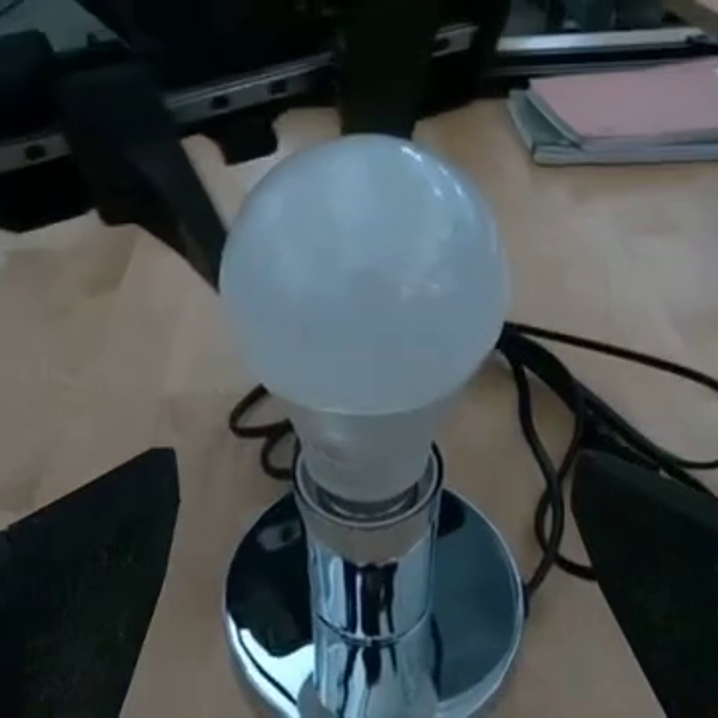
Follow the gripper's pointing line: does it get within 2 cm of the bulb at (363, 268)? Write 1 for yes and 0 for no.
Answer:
0
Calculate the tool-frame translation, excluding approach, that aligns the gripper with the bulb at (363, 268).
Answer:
left 0.2 cm / up 3.2 cm
